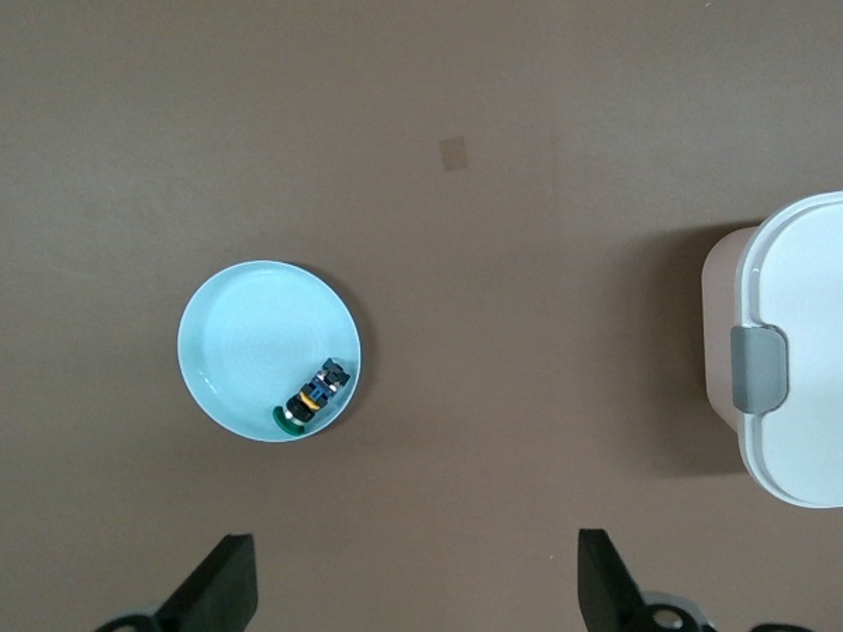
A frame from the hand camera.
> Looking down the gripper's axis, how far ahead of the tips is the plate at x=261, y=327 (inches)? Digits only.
15.4
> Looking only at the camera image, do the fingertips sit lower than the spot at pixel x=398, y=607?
no
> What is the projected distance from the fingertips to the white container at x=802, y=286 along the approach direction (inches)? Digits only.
8.9
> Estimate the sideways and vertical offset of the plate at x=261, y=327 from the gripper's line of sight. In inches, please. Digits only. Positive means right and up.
-7.3, 1.4
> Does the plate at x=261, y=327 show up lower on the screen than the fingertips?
no
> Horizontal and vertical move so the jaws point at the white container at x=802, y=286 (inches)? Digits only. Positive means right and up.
10.1, 3.0
